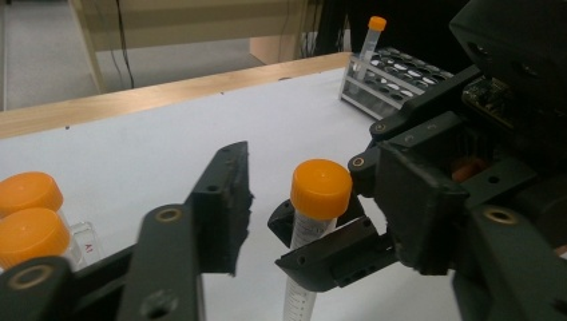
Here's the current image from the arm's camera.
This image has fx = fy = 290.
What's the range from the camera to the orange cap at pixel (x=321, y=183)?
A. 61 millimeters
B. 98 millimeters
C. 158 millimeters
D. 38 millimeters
B.
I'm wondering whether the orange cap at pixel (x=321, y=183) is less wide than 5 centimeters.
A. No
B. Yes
B.
